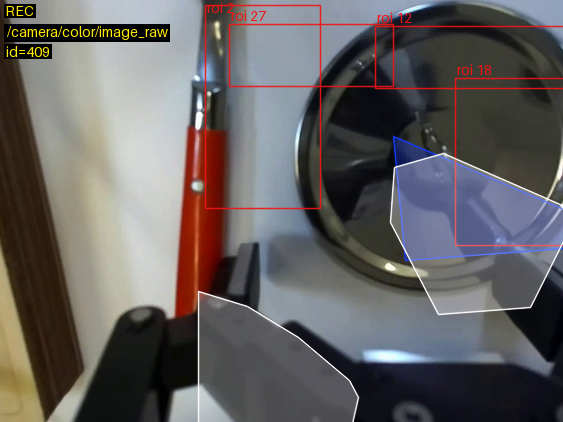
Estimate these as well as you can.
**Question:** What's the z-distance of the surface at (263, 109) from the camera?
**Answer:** 15.0 cm

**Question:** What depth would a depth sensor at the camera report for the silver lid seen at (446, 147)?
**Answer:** 14.6 cm

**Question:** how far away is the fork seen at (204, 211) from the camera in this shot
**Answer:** 15.1 cm

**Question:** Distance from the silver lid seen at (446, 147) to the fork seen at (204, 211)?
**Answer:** 8.7 cm

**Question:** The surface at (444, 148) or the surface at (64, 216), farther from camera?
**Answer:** The surface at (64, 216)

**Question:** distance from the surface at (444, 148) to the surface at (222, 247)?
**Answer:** 8.7 cm

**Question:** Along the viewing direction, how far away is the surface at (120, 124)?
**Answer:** 15.8 cm

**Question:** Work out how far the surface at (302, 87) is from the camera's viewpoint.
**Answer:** 14.7 cm

